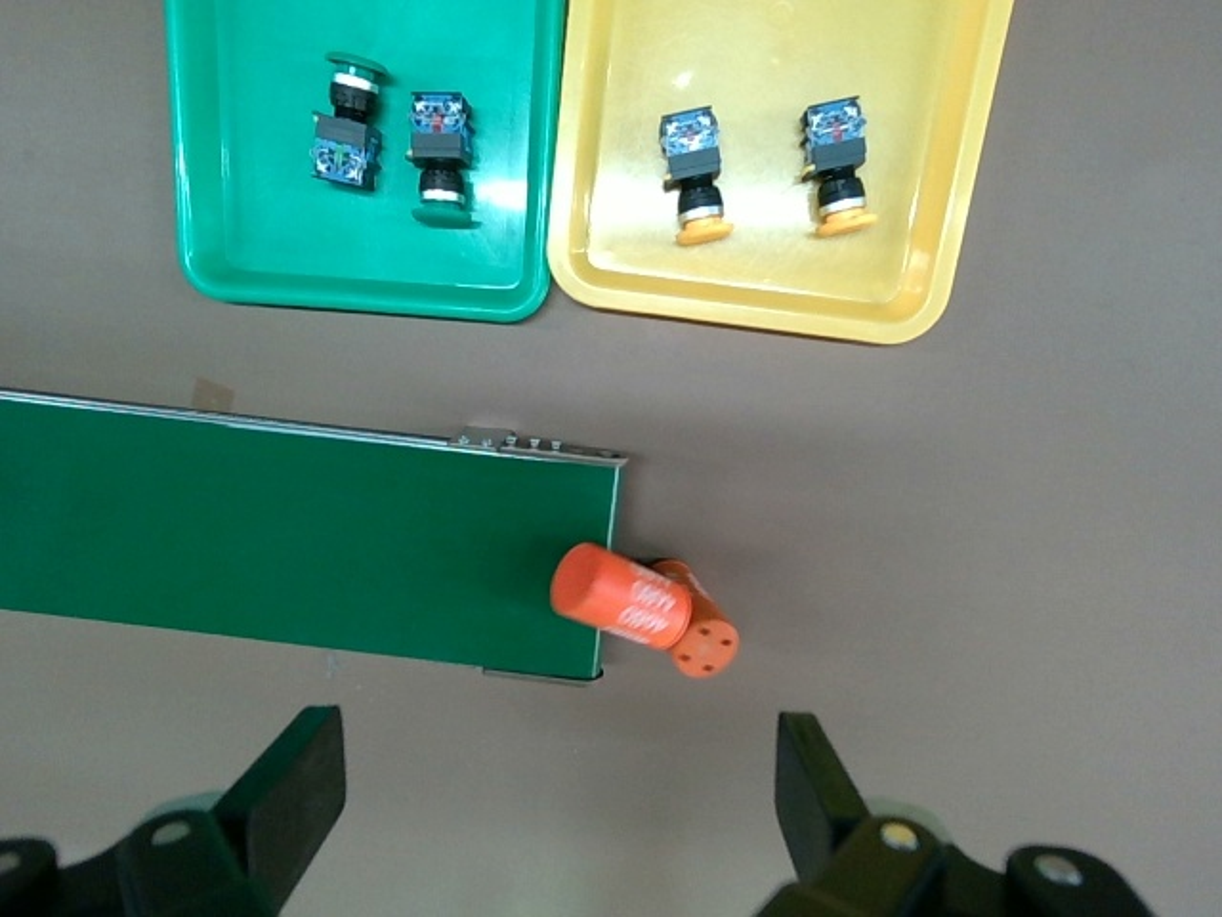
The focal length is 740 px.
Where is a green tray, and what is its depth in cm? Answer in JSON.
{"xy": [270, 234], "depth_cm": 51.5}
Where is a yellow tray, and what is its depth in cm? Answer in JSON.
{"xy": [642, 58], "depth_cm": 48.1}
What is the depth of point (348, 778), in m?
0.61
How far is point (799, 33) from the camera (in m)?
0.47
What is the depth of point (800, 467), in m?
0.54
